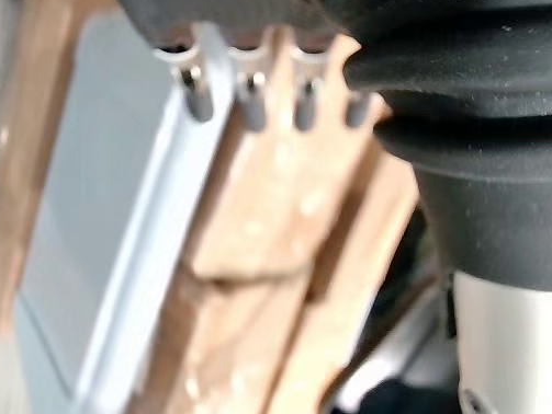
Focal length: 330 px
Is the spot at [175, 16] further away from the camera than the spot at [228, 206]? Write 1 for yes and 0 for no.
0
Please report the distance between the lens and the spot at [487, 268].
0.079 m or so.
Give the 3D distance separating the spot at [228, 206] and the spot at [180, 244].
Close to 0.038 m.
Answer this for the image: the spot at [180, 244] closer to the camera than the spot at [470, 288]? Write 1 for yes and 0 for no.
0
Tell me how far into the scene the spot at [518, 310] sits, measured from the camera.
About 0.080 m from the camera.
